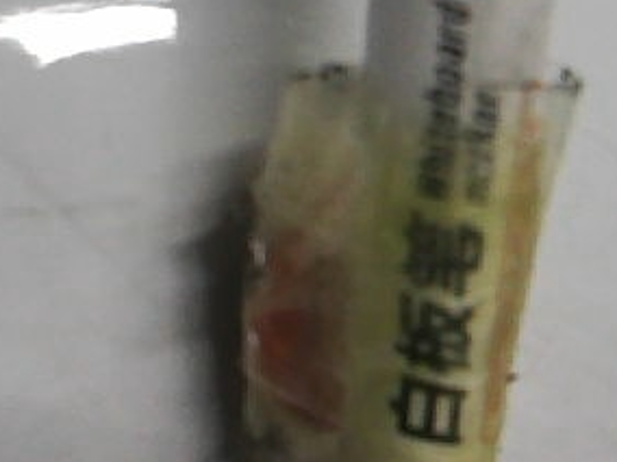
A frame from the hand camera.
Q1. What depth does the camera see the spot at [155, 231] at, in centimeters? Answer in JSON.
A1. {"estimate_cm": 10.6}

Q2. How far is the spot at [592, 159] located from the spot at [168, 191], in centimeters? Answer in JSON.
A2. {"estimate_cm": 5.1}

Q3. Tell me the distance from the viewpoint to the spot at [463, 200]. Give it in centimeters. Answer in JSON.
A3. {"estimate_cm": 8.5}

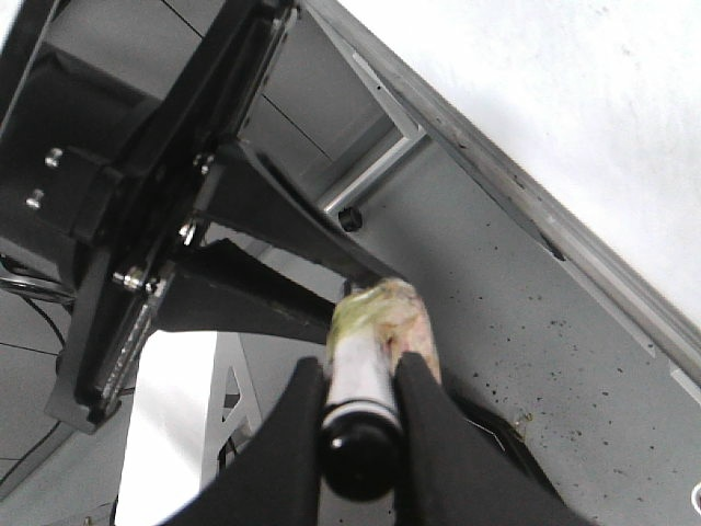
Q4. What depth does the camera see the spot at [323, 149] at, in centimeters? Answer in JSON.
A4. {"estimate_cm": 129.8}

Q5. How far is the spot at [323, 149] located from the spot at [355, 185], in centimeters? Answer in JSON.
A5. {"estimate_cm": 13.1}

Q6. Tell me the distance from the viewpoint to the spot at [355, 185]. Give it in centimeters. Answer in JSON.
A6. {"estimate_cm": 136.9}

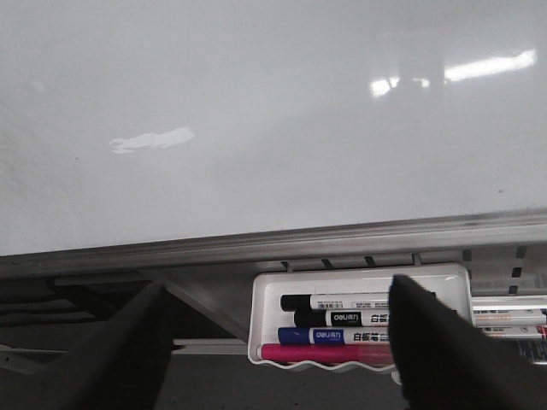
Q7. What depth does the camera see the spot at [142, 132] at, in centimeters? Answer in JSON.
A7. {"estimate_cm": 27.9}

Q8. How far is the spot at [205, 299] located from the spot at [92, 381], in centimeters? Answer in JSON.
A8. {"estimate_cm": 44.8}

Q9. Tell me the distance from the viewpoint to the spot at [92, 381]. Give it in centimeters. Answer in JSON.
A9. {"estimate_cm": 6.9}

